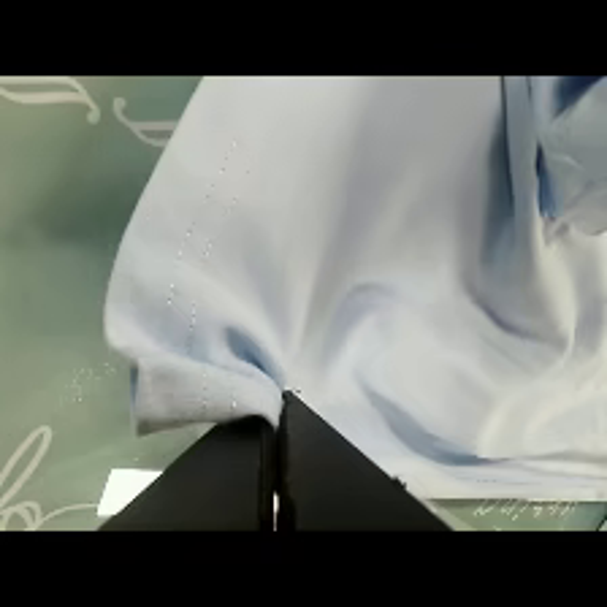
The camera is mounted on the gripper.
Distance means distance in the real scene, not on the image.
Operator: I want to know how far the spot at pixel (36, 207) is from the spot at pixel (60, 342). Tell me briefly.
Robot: About 4cm, straight-line.
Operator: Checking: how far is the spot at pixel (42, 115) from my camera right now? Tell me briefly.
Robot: Maybe 16cm.
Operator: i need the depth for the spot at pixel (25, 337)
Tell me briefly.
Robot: Its depth is about 17cm.
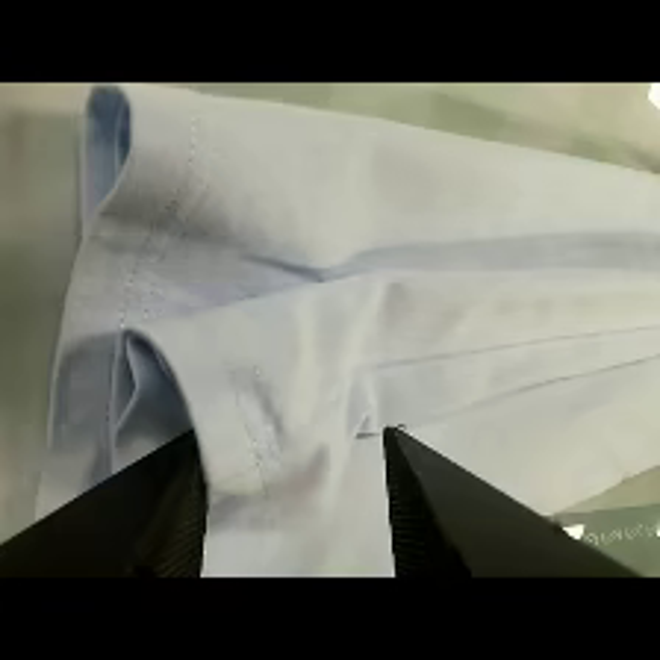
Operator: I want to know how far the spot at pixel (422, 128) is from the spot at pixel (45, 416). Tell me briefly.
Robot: About 14cm, straight-line.
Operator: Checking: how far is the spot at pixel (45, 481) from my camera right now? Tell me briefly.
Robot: Maybe 17cm.
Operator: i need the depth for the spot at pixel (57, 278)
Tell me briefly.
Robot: Its depth is about 16cm.
